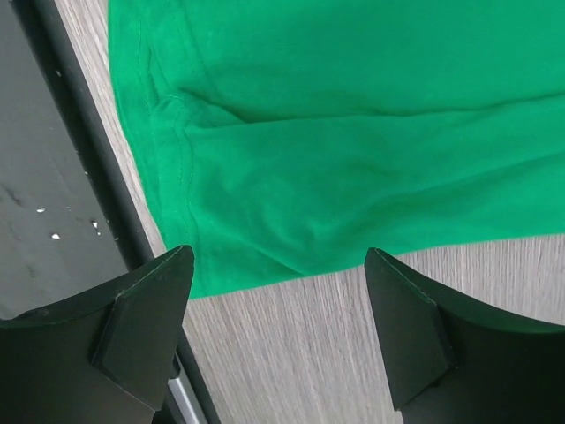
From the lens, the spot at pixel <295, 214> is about 0.197 metres away.
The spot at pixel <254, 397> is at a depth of 0.276 metres.
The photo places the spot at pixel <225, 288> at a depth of 0.217 metres.
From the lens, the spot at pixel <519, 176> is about 0.199 metres away.
